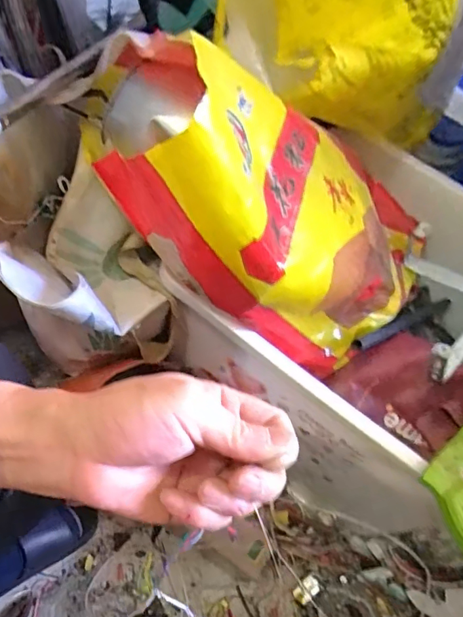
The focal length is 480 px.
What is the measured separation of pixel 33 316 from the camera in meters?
0.65

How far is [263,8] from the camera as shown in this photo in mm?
669

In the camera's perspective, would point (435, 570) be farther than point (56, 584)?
Yes

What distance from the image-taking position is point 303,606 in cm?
70.1

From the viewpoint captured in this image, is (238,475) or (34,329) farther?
(34,329)

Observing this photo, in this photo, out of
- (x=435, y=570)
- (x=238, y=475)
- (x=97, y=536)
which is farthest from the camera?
(x=435, y=570)

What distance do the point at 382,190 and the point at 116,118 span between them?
0.37 meters

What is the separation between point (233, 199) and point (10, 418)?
10.82 inches

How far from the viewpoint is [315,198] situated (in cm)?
57.3

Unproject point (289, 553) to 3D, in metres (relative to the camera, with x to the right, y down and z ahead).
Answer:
(0.089, 0.395, 0.739)

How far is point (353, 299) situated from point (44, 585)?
59.4 centimetres

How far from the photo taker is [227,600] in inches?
27.03

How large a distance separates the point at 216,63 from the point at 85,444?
351 mm

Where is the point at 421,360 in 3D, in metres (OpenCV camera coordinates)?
(0.229, 0.083, 0.700)

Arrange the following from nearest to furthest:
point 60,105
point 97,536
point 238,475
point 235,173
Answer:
point 238,475 → point 235,173 → point 60,105 → point 97,536

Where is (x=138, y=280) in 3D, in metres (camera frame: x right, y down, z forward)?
(-0.133, -0.030, 0.658)

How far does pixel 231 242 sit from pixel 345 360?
0.31 m

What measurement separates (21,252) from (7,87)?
6.91 inches

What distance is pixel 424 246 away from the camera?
30.84 inches

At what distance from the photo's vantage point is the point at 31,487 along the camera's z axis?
0.24 m

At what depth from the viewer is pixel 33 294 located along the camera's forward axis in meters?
0.52

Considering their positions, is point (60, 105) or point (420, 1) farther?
point (420, 1)

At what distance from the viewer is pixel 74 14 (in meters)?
1.21
